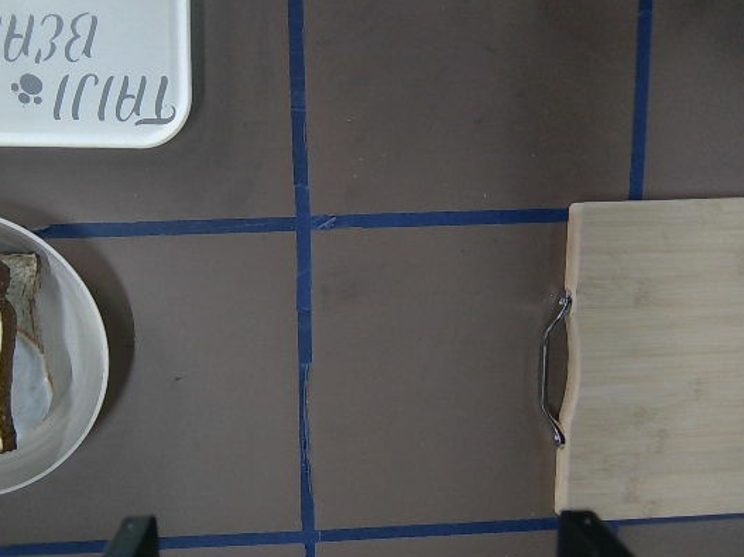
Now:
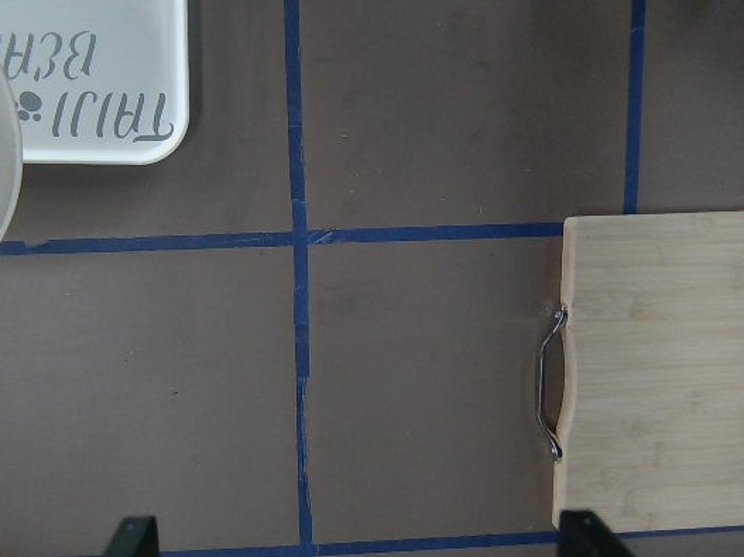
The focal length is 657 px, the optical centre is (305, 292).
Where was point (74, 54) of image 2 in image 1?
[75, 36]
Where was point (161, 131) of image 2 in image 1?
[163, 115]
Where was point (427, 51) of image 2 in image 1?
[432, 34]
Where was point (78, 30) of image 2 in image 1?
[79, 12]
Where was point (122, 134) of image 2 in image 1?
[123, 118]
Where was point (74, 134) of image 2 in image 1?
[75, 117]
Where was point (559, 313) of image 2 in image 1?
[563, 300]
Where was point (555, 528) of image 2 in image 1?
[557, 515]
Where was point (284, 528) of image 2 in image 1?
[286, 514]
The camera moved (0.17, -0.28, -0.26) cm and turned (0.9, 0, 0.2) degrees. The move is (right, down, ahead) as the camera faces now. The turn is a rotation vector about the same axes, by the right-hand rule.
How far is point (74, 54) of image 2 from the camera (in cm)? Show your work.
Match in image 1: (75, 36)
Lens distortion: small
With the camera's turn undone = (75, 36) rotated by (-0.9, 0, -0.2) degrees = (75, 49)
Parallax in y = 49 - 54 = -5 px, too small to triangulate
Depth ~ 43.2 cm
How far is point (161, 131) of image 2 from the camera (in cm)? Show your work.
Match in image 1: (163, 115)
Lens distortion: small
With the camera's turn undone = (163, 115) rotated by (-0.9, 0, -0.2) degrees = (163, 127)
Parallax in y = 127 - 131 = -4 px, too small to triangulate
Depth ~ 44.3 cm
